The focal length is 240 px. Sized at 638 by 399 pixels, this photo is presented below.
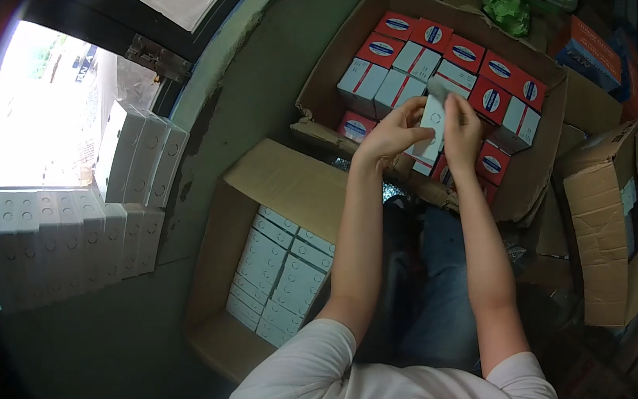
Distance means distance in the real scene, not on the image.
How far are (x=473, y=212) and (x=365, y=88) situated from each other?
49.6 cm

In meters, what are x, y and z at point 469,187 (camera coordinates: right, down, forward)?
(0.212, -0.017, 0.292)

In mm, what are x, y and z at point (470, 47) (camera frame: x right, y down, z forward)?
(462, -483, 530)

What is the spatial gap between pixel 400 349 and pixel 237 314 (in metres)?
0.526

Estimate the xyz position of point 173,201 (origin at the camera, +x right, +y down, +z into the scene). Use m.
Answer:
(-0.260, 0.004, 0.373)

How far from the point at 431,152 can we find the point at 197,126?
38.3 centimetres

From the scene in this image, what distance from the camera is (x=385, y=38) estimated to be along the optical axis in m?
0.616

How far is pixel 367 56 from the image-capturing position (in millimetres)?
636

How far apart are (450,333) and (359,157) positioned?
34.5 centimetres

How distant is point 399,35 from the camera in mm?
601

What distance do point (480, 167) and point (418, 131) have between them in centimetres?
53.8

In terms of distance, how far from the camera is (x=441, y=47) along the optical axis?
1.850 feet

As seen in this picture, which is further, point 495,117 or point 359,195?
point 495,117

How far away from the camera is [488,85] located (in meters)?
0.522

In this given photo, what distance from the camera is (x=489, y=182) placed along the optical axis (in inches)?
26.74

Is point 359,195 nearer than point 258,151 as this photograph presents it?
Yes

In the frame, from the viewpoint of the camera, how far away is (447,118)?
28.9cm

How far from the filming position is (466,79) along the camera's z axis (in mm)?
542

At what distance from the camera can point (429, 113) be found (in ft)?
1.089

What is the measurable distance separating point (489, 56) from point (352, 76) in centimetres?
45.8
